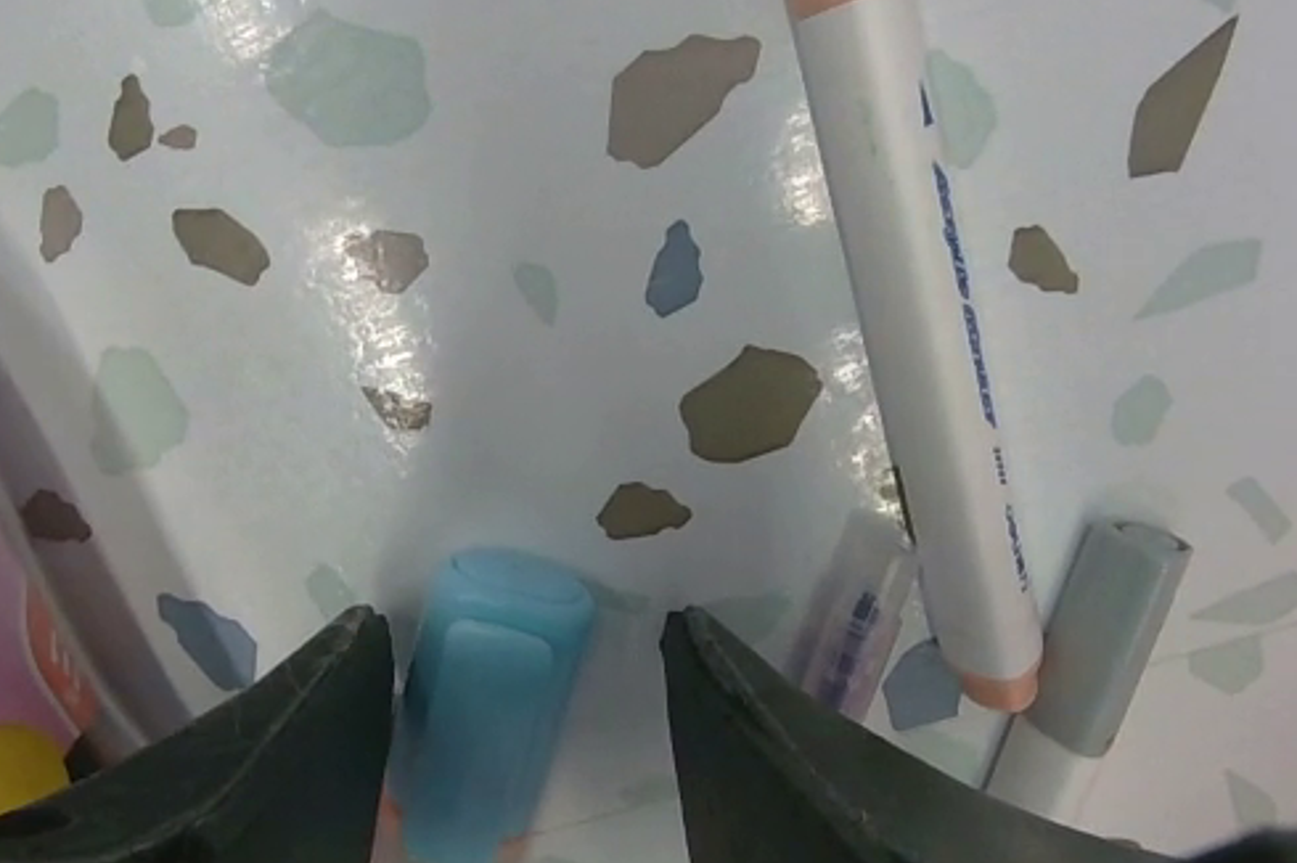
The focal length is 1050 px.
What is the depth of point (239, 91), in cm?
13.3
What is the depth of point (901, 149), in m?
0.123
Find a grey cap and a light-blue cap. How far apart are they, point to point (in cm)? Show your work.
Grey cap: at (1110, 626), depth ≈ 13.7 cm
Light-blue cap: at (491, 705), depth ≈ 14.0 cm
Gap across the image ≈ 8.3 cm
Depth gap = 14.0 - 13.7 = 0.3 cm
Distance = √(gap across the image² + depth gap²) = √(8.3² + 0.3²) = 8.3 cm
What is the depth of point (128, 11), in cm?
13.1
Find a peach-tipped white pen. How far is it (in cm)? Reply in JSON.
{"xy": [898, 244], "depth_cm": 12.8}
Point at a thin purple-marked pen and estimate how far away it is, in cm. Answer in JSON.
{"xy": [837, 631], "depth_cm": 14.9}
